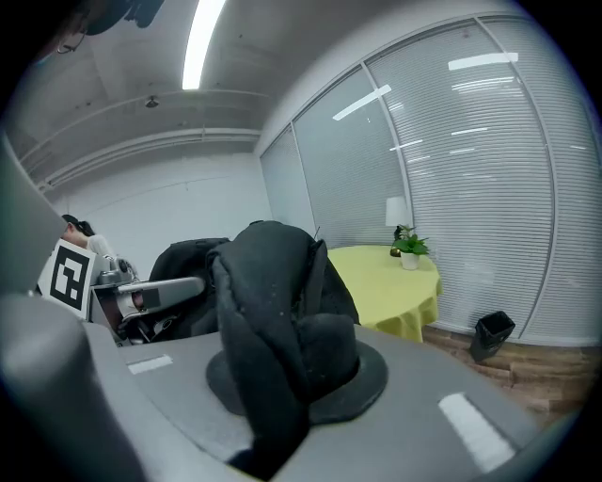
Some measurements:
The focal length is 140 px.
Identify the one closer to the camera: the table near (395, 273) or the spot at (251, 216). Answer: table near (395, 273)
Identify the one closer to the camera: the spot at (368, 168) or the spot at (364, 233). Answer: spot at (368, 168)
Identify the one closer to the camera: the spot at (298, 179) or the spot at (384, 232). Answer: spot at (384, 232)
